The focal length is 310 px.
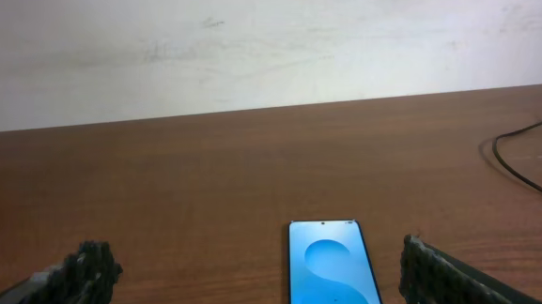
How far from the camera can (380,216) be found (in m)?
0.345

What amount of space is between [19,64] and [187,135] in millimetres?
337

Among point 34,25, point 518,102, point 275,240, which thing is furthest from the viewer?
point 518,102

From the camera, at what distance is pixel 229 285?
278 millimetres

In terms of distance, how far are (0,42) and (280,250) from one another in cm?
60.1

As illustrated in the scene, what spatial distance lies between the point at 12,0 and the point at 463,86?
848 millimetres

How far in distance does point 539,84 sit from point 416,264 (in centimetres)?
78.2

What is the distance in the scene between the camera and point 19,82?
1.797 ft

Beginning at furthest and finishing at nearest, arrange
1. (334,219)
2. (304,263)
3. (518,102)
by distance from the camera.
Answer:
(518,102), (334,219), (304,263)

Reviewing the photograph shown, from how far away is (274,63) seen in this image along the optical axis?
22.64 inches

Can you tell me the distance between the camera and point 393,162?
43.3cm

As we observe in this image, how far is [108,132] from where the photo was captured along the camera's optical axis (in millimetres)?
562

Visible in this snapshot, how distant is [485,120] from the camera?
525mm

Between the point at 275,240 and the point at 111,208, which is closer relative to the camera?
the point at 275,240

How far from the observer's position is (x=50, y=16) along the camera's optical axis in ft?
1.640

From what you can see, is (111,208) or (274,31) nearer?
(111,208)

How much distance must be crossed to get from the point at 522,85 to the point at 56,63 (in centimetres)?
92.4

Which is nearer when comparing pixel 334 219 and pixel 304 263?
pixel 304 263

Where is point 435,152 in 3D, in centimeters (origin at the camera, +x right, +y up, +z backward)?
(23.9, -0.1, -45.1)

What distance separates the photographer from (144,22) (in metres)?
0.518

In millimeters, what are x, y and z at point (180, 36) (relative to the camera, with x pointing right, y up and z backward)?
(-161, 207, -535)

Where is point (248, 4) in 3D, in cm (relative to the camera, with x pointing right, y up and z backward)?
(-3.9, 25.4, -51.9)

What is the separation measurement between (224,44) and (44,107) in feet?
1.227
